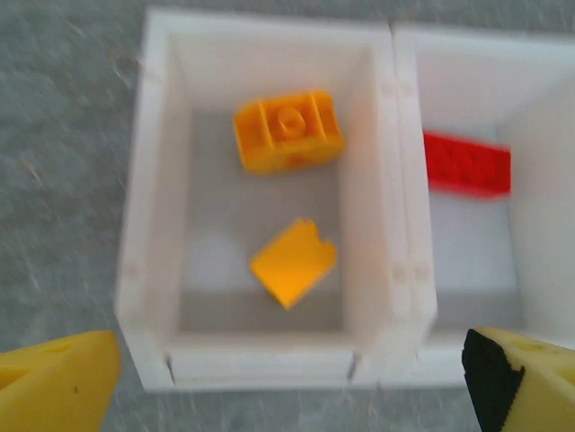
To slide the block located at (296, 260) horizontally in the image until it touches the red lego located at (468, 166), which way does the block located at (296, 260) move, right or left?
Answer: right
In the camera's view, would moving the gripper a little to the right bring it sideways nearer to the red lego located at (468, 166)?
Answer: yes
